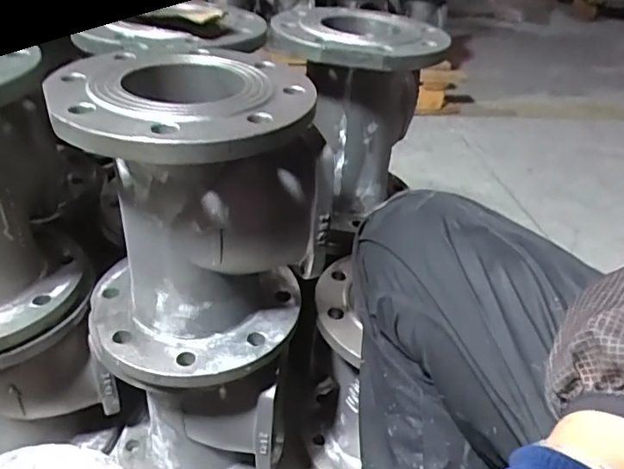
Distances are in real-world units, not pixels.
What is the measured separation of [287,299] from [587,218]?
1.045m

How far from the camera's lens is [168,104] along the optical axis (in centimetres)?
37.6

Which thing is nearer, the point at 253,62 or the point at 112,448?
the point at 253,62

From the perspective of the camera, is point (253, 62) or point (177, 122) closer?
point (177, 122)

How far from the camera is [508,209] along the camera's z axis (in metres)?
1.368

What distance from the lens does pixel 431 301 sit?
0.403 metres

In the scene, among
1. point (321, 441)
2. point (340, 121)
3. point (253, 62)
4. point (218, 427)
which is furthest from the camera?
point (321, 441)

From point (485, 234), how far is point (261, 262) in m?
0.197

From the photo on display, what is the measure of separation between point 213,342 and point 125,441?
299 millimetres

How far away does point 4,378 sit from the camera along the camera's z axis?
57.4cm

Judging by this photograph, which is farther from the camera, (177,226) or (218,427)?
(218,427)

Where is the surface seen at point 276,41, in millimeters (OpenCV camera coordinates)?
(-41, -219, 612)

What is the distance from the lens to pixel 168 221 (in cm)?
43.7

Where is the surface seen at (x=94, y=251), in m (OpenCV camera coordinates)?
(-0.340, 0.026, 0.841)

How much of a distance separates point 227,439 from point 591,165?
1.432 meters

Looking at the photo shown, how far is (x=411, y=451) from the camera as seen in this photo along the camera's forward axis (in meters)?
0.442

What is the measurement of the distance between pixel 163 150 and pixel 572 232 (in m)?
1.163

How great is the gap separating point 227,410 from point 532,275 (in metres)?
0.348

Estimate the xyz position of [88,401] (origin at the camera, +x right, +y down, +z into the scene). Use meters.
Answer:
(-0.266, 0.199, 0.641)

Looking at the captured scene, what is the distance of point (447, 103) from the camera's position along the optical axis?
1982 millimetres

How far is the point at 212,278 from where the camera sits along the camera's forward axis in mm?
487

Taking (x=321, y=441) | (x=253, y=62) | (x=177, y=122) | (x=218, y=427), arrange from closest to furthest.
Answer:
(x=177, y=122)
(x=253, y=62)
(x=218, y=427)
(x=321, y=441)

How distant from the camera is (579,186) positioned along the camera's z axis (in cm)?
148.0
